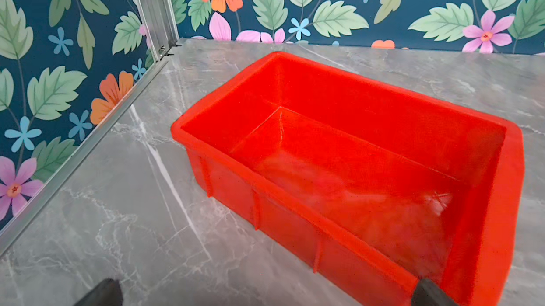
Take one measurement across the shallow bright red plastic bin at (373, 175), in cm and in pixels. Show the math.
Actual span: about 18.8 cm
Opposite edges: (182, 144), (513, 244)
Span in the image = sqrt((513 - 182)^2 + (244 - 144)^2) = 346 px
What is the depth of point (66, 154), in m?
0.33
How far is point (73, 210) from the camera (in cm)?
23.6
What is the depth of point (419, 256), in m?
0.19
